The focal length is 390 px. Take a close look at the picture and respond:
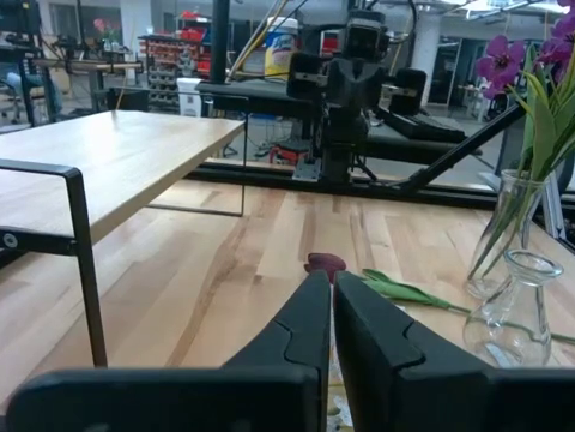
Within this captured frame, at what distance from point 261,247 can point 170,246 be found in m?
0.12

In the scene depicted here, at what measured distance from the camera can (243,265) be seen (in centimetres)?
47.4

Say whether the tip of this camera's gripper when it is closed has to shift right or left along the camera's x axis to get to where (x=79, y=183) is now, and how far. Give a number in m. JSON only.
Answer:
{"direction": "left", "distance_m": 0.115}

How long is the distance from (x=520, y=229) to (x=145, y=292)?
1.310 feet

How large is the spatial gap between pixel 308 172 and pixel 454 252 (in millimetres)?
325

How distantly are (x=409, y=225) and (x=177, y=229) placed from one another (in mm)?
363

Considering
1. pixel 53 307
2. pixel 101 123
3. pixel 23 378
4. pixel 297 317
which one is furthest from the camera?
pixel 101 123

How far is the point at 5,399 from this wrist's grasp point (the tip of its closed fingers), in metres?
0.30

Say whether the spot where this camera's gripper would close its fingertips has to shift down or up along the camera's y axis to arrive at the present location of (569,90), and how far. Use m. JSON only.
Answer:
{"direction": "up", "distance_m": 0.122}

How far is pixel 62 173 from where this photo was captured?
0.19m

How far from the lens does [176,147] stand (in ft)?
1.31

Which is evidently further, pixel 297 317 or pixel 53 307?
pixel 53 307

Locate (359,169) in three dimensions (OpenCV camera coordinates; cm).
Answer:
(14.9, -9.4, 79.4)

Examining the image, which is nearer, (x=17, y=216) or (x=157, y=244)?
(x=17, y=216)

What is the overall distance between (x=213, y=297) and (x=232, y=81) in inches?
33.74

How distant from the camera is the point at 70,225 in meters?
0.21

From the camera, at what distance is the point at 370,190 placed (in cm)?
73.5

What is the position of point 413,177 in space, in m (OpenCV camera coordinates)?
(0.241, -0.074, 0.734)

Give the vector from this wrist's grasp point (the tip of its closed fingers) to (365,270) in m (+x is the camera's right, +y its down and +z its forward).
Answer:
(0.084, 0.047, 0.367)

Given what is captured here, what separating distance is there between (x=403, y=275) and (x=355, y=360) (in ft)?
1.39

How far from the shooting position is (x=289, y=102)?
0.95 m

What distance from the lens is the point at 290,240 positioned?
0.55 metres

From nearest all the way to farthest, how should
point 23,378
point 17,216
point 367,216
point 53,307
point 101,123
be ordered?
point 17,216 → point 23,378 → point 53,307 → point 101,123 → point 367,216

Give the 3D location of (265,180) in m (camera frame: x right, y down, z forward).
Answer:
(-0.042, -0.068, 0.753)

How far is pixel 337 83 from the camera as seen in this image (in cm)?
51.0

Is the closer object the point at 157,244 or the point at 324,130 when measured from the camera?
the point at 157,244

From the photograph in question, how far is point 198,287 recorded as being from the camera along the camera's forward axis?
0.43 m
